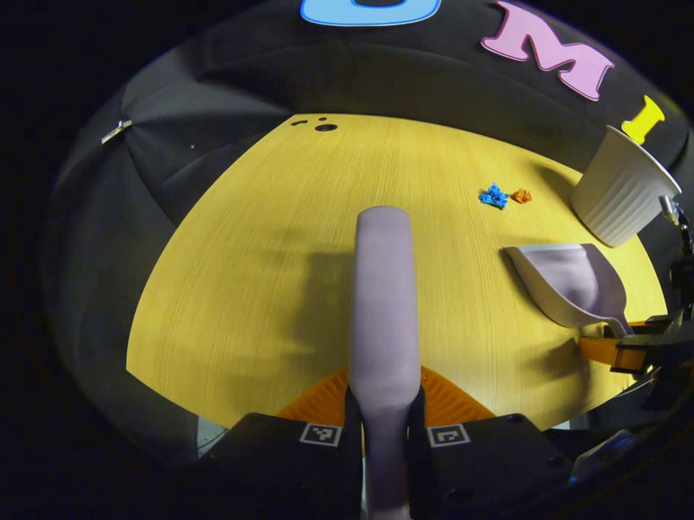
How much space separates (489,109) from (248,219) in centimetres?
63.1

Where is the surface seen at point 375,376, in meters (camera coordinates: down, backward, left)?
(0.061, -0.093, -0.011)

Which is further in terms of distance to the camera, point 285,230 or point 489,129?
point 489,129

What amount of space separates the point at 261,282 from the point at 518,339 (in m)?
0.283

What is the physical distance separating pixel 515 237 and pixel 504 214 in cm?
5.6

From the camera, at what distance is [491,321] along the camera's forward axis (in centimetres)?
19.8

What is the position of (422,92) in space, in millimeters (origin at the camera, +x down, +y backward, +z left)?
(-482, -412, -165)

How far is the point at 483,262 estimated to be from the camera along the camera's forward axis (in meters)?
0.243

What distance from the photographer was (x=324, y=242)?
263 millimetres

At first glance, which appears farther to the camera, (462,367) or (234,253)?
(234,253)

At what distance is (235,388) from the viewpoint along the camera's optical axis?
6.46 inches

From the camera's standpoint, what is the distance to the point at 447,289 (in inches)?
8.81

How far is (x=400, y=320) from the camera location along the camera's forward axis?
10.5cm

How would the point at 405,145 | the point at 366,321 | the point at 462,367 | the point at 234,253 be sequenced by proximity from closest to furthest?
the point at 366,321
the point at 462,367
the point at 234,253
the point at 405,145

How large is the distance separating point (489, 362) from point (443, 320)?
7.0 centimetres

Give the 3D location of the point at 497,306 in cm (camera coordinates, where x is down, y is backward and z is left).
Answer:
(5.8, -20.8, -16.2)

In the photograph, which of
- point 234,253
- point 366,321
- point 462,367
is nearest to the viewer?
point 366,321

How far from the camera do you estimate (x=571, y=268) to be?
22.4 centimetres

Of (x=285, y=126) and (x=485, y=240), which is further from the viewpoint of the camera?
(x=285, y=126)

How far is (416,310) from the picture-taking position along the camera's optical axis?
0.113 metres

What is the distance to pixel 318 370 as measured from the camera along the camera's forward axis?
178mm

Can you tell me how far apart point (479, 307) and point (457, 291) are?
0.031m

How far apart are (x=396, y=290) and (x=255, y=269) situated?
0.181m
